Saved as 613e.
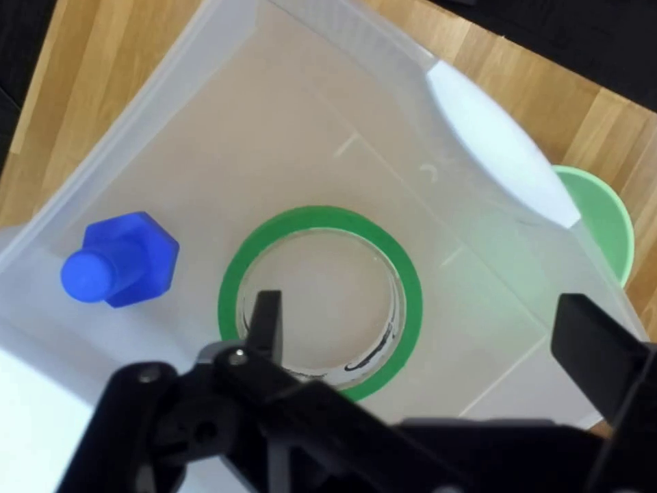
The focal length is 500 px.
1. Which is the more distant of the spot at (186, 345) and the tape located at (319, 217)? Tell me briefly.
The spot at (186, 345), I'd say.
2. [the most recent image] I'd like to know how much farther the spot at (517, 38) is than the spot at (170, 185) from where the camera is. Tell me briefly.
98.2 cm.
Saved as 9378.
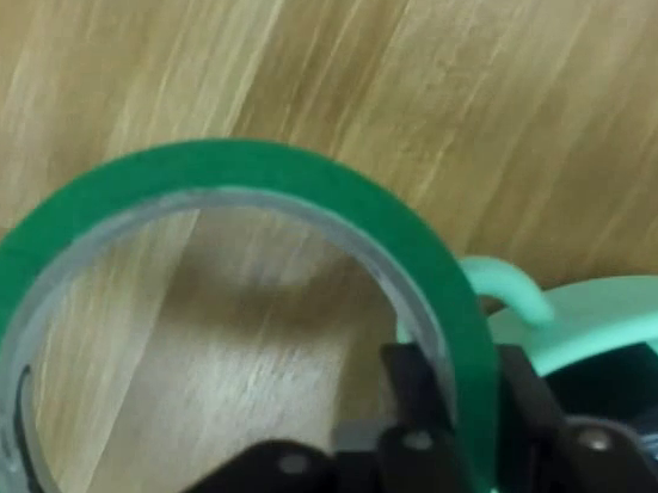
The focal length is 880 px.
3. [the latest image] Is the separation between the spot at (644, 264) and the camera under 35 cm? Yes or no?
Yes
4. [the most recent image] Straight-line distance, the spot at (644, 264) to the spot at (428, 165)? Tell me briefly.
Approximately 6.6 cm.
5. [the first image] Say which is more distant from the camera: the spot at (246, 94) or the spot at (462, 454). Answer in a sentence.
That's the spot at (246, 94).
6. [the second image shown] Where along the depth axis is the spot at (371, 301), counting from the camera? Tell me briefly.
About 24.2 cm.
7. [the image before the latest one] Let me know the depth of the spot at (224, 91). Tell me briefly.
Maybe 25.3 cm.
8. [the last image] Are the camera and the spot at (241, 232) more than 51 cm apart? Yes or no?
No
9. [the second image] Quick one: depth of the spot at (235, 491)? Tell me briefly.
Around 11.1 cm.
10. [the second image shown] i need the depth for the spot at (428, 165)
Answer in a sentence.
The spot at (428, 165) sits about 23.1 cm away.
